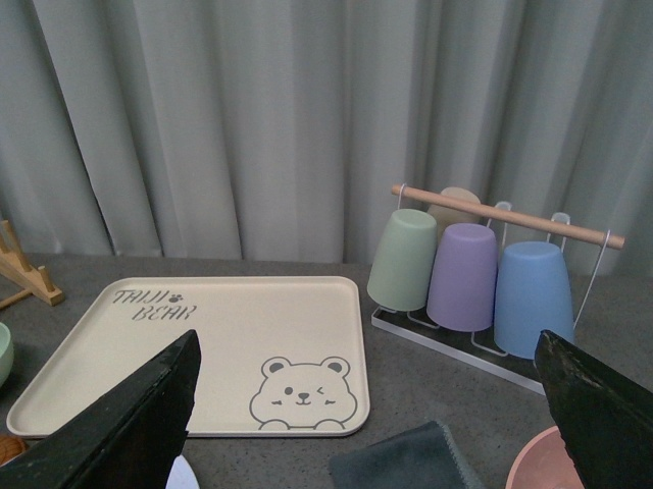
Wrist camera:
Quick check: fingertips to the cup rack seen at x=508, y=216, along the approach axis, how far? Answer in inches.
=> 12.8
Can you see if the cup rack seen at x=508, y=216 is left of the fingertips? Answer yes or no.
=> no
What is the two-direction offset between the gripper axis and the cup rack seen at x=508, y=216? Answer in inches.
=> 7.4 to the right / 4.7 down
